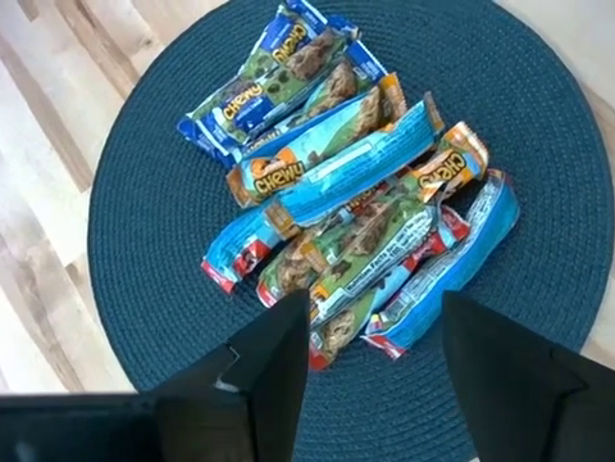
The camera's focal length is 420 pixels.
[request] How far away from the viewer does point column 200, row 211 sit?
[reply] It's about 0.327 meters away.
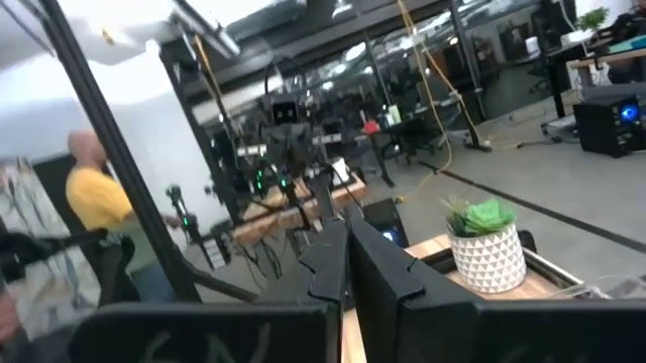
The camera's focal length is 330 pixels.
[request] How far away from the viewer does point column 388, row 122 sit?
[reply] It's about 4.574 meters away.
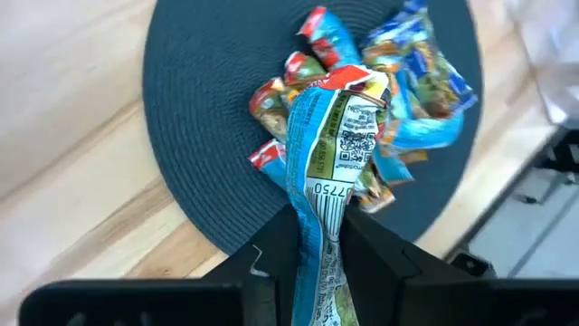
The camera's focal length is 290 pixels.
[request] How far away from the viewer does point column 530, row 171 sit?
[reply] It's about 0.450 meters away.
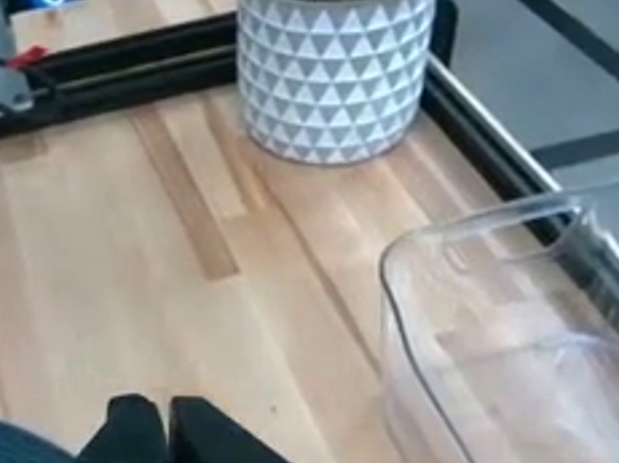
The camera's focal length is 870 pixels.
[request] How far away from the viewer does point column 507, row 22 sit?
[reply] It's about 2.443 meters away.
